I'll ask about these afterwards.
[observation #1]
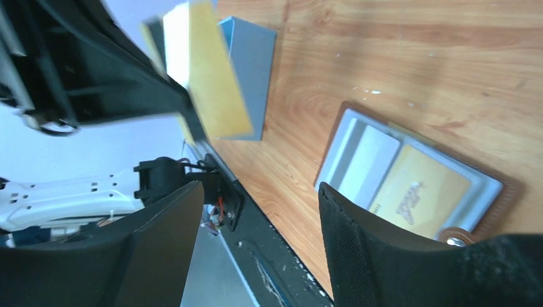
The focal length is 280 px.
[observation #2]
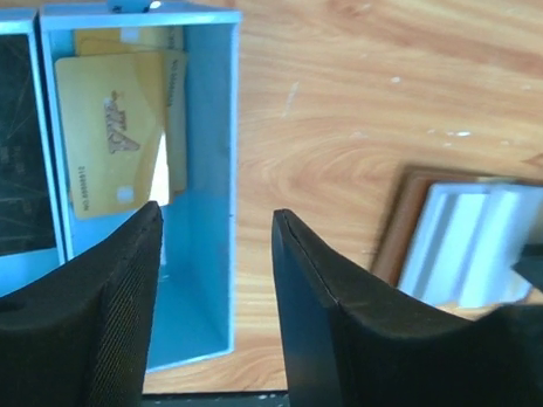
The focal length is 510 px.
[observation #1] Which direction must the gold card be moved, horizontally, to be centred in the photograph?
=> Left
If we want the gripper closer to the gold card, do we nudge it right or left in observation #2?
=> Left
